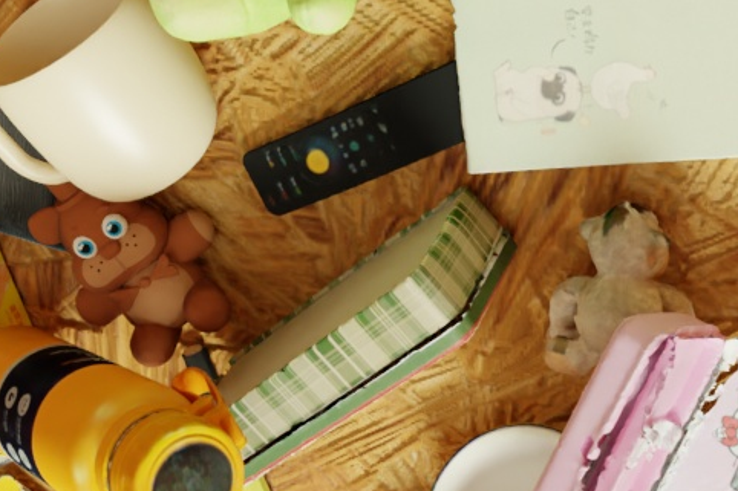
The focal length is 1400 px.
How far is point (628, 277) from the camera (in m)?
0.70
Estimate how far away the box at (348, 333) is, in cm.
76.4
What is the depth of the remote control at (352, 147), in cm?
74.2
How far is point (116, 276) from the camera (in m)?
0.76
